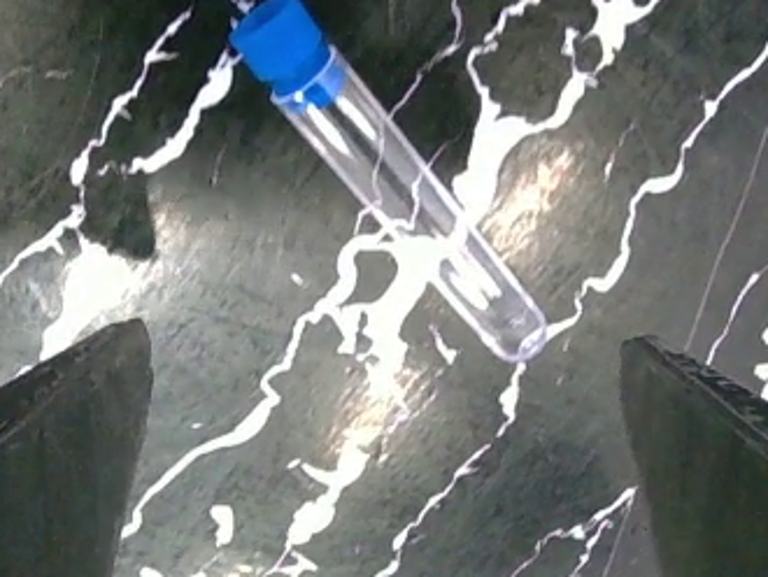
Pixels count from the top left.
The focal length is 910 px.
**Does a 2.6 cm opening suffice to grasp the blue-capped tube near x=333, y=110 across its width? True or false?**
true

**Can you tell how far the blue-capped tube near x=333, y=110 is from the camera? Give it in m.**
0.155 m

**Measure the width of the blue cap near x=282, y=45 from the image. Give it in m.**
0.012 m

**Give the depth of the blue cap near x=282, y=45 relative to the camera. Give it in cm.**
14.2 cm

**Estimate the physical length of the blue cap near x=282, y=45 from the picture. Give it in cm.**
1.8 cm

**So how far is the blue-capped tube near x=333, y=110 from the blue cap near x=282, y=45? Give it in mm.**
17 mm

